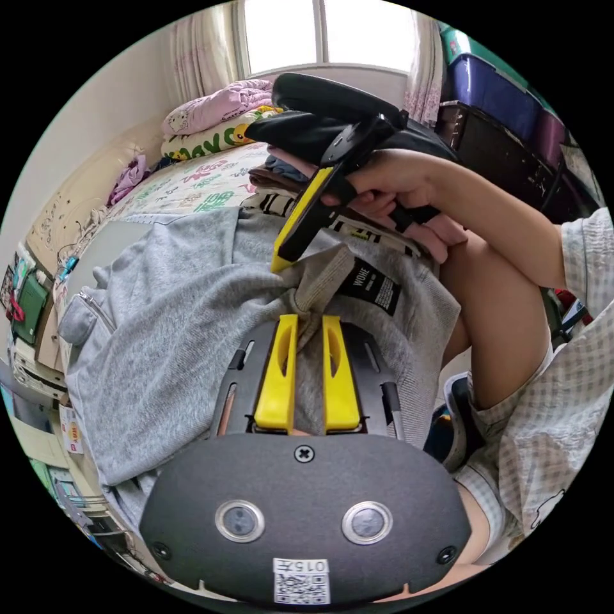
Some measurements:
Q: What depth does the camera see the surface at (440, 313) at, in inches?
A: I'd estimate 8.1 in.
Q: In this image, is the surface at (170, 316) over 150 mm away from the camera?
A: Yes
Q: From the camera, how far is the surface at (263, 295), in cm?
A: That's 20.6 cm.
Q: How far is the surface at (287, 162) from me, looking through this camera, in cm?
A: 28.3 cm, roughly.
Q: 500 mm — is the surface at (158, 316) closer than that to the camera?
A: Yes
